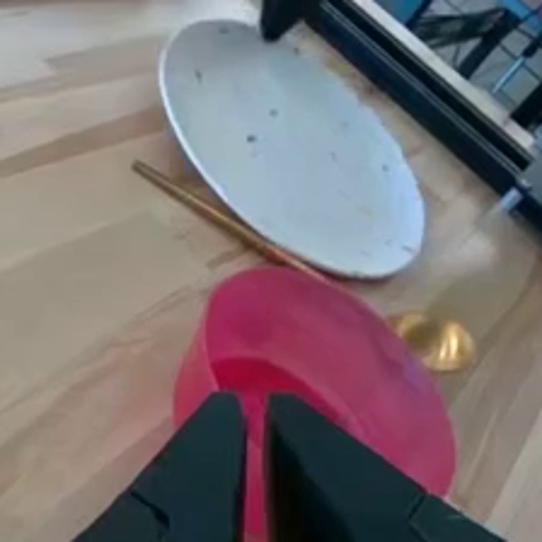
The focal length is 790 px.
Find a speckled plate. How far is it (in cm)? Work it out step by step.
Position in the image: (289, 143)
Edges: (176, 33), (405, 263)
Apparent span = sqrt((405 - 176)^2 + (263 - 33)^2) = 325 px
True span ≈ 21.0 cm
Depth = focal length * true span / apparent span = 790 * 21.0 / 325 = 51.0 cm
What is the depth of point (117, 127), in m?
0.446
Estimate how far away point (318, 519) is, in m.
0.077
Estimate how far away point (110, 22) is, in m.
0.523
